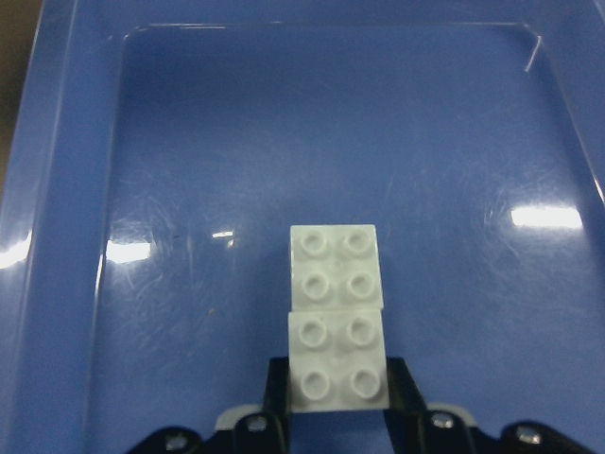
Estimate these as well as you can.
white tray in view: False.
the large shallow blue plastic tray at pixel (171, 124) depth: 201mm.
